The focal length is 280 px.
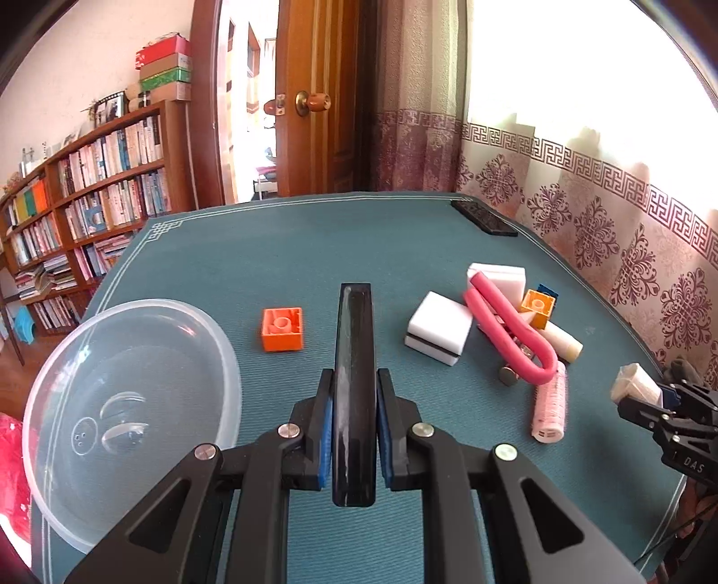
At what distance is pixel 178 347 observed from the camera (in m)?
0.20

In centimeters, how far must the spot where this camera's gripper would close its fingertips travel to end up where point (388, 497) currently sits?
8.2

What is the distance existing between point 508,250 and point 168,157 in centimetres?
117.8

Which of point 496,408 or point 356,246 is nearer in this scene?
point 496,408

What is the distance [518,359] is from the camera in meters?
0.18

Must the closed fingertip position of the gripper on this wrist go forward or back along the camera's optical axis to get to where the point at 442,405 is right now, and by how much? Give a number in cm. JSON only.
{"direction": "forward", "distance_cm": 5.7}

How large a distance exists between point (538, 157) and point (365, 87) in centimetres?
75.4

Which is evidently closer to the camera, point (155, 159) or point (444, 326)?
point (444, 326)

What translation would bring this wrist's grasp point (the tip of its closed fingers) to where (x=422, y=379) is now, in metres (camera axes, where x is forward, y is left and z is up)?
(0.076, -0.054, -0.022)

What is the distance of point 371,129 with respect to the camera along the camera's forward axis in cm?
88.4

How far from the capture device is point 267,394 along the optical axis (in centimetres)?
18.9

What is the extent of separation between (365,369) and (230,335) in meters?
0.17

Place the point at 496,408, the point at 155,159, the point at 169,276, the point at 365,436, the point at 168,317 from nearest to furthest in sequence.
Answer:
the point at 365,436 → the point at 496,408 → the point at 168,317 → the point at 169,276 → the point at 155,159

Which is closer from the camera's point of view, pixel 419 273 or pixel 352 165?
pixel 419 273

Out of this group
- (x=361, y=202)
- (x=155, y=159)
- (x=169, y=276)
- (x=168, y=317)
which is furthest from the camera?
(x=155, y=159)

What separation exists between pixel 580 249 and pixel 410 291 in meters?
0.39

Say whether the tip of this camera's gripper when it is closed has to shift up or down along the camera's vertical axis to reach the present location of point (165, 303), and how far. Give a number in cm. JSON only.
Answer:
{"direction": "up", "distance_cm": 3.8}

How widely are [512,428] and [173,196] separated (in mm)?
1260

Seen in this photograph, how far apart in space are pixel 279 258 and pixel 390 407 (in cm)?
28.5

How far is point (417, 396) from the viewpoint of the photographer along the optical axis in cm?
19.5

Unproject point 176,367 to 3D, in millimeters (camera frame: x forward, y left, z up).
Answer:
(193, 149, -51)

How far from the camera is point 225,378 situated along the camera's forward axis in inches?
6.18

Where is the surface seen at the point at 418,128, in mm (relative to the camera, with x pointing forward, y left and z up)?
(635, -179, 496)

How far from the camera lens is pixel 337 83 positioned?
666 mm

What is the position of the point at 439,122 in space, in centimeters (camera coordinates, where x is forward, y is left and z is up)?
(58.7, -22.8, 48.8)

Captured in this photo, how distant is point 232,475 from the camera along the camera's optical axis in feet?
0.20

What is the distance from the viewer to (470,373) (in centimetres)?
21.2
